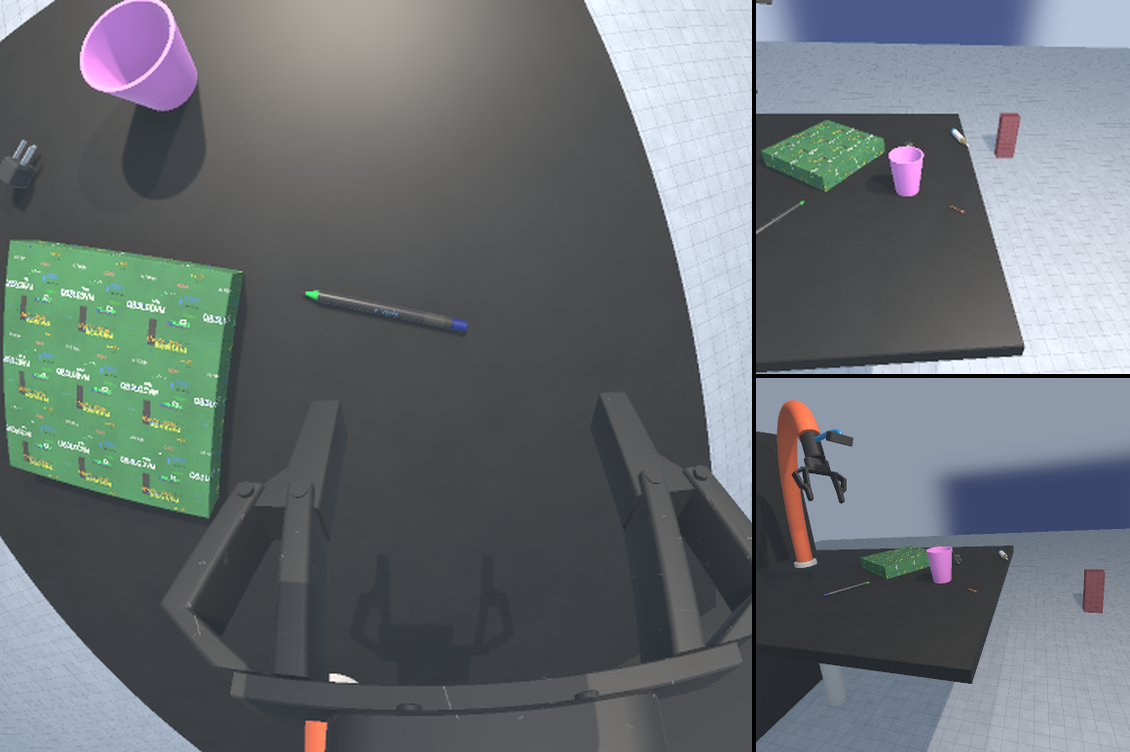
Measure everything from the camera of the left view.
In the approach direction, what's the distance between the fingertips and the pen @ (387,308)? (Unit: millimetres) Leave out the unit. 232
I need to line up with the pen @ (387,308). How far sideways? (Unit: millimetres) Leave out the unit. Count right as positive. -49
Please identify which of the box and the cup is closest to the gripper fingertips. box
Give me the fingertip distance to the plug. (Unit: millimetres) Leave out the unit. 443
